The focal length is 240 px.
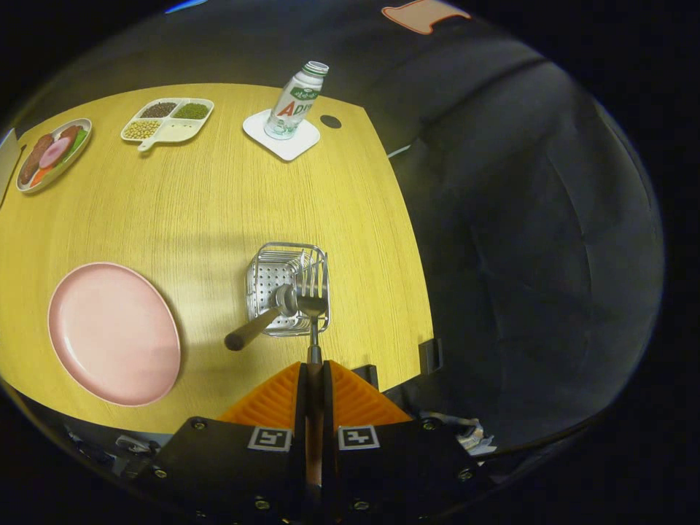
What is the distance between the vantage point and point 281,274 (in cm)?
32.4

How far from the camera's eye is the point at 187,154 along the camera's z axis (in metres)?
0.298

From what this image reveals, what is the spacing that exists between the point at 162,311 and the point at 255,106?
52.2 cm

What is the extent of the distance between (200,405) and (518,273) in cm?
80.4

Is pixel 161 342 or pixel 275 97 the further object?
pixel 275 97

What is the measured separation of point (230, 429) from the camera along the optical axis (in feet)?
0.182

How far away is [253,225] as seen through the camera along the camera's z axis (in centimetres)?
33.2

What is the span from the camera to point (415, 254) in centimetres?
51.6

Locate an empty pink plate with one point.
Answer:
(114, 333)

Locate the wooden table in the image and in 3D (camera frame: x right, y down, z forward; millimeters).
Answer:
[226, 203], at (-183, -105, 317)

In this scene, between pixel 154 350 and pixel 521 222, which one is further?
pixel 521 222

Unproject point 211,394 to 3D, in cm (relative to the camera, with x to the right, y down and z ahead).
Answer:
(-17.7, 20.1, 22.9)

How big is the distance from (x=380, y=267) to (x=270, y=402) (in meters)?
0.375

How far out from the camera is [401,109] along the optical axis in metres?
0.598

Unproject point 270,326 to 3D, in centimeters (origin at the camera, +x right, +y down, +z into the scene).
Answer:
(-9.8, 9.2, 27.8)

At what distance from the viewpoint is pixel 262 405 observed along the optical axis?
3.24 inches

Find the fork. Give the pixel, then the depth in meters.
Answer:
(313, 307), 0.171 meters

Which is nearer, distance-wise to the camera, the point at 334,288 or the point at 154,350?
the point at 154,350

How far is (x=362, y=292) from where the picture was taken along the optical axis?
406 millimetres

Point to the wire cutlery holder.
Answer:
(285, 289)

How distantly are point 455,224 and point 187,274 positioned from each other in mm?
716
